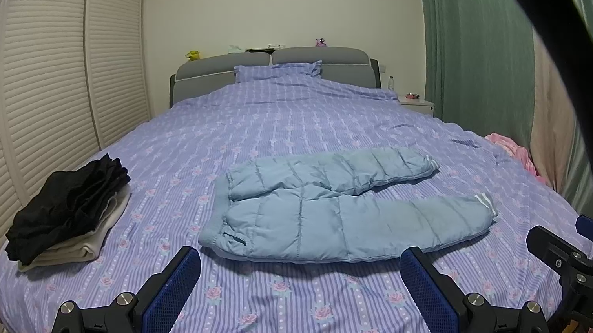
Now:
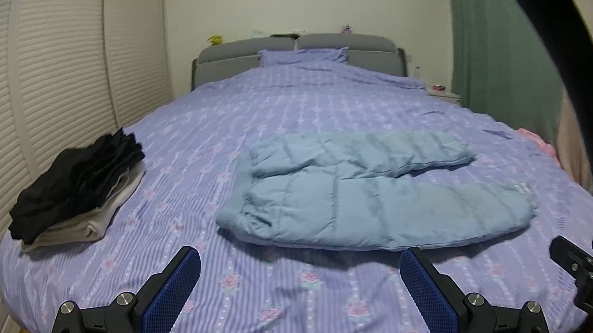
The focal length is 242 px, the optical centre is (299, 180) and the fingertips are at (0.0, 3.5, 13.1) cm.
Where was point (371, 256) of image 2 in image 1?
[333, 267]
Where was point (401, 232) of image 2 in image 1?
[359, 246]
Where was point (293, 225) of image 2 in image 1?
[264, 243]
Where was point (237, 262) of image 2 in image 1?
[219, 276]
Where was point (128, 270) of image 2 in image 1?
[125, 286]
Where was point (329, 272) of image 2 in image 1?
[296, 282]
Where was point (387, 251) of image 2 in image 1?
[347, 262]
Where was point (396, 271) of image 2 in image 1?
[356, 279]
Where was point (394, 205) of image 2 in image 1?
[354, 222]
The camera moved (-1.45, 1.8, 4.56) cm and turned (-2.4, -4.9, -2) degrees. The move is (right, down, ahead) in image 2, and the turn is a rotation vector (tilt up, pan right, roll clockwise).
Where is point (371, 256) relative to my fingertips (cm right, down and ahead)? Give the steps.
Same point in image 1: (333, 267)
Lens distortion: too large to triangulate
Depth by eye ≈ 25.7 cm
Right of the camera ≈ 8.2 cm
Down from the camera ≈ 8.6 cm
From the fingertips = (right, down, depth) - fingertips = (8.2, 8.6, 25.7) - (0.0, 3.5, 13.1) = (8.2, 5.1, 12.6) cm
Between the fingers? no
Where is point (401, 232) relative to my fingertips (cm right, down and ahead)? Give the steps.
Same point in image 1: (359, 246)
Lens distortion: too large to triangulate
Depth by eye ≈ 25.0 cm
Right of the camera ≈ 11.5 cm
Down from the camera ≈ 5.8 cm
From the fingertips = (right, down, depth) - fingertips = (11.5, 5.8, 25.0) - (0.0, 3.5, 13.1) = (11.5, 2.3, 11.9) cm
Between the fingers? no
